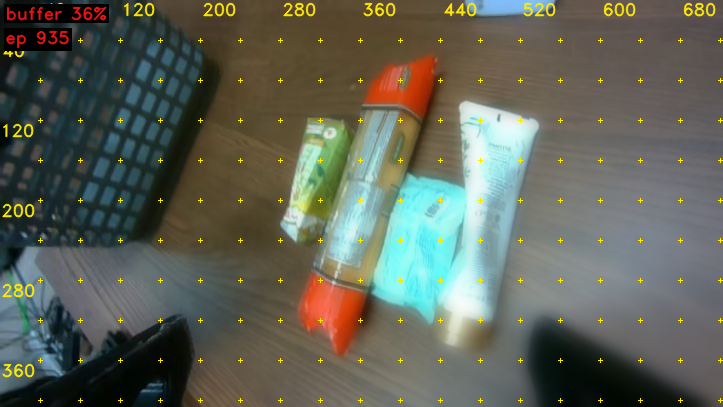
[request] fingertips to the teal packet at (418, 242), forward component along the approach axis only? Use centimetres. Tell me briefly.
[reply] 22.1 cm.
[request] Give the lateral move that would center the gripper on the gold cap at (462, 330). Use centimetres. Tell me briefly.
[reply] Something like 8.2 cm to the right.
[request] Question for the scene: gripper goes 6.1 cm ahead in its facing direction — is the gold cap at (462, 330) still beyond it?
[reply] Yep
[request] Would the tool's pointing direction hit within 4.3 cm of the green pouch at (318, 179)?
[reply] Nope
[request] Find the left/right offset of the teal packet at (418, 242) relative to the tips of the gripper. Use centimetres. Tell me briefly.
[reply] 5.4 cm to the right, roughly.
